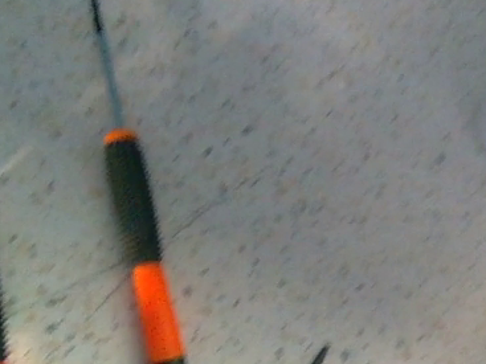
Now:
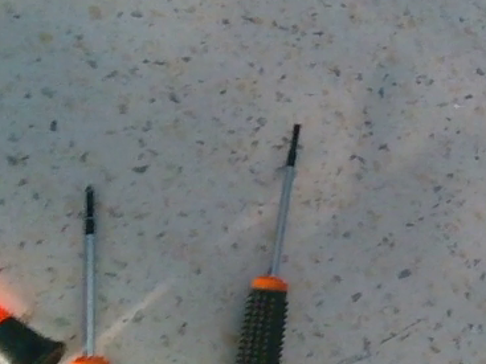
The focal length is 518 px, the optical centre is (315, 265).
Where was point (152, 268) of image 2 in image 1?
[11, 133]
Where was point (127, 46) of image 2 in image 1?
out of view
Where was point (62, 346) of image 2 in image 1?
out of view
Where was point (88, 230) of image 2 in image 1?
out of view
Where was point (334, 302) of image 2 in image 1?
[189, 156]
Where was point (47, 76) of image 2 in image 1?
out of view
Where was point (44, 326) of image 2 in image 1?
out of view
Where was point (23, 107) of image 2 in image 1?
out of view
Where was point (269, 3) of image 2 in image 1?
out of view
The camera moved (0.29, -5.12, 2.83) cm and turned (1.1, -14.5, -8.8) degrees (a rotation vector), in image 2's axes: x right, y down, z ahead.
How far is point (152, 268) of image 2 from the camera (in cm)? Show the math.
In image 1: (11, 133)
Lens distortion: small
Without the rotation = (11, 133) rotated by (-1.1, 14.5, 8.8) degrees = (188, 125)
Disparity in y = 125 - 268 = -143 px
Pixels from centre = 125 - 265 = -140 px
Depth = (focal length * move down - pixels from centre * move ahead) / disparity = (518 * (-5.12) - (-140) * 2.83) / (-143) = (-2652.16 - (-396.2)) / (-143) = -2255.96 / (-143) = 15.8 cm
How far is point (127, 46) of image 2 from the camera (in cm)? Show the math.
In image 1: out of view, so can't triangulate
Estimated depth ≈ 16.3 cm
